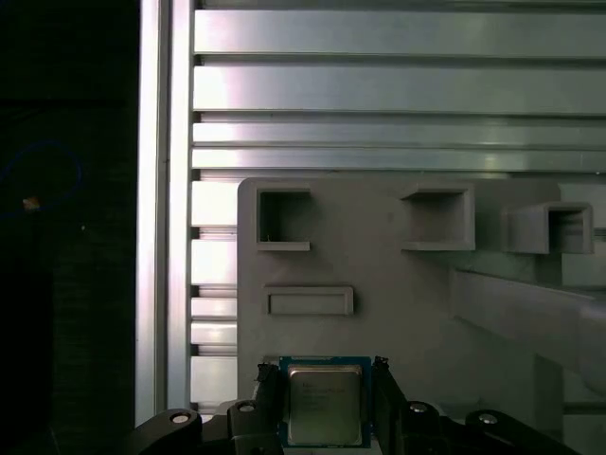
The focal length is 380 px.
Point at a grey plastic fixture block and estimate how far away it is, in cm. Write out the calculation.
Position in the image: (545, 227)
Edge pixels: (547, 203), (547, 253)
Apparent span = 253 - 203 = 50 px
Physical span ≈ 2.9 cm
Depth = focal length * physical span / apparent span = 380 * 2.9 / 50 = 22.0 cm
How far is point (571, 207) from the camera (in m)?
0.214
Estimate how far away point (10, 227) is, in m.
1.109
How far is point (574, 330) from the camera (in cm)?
13.7
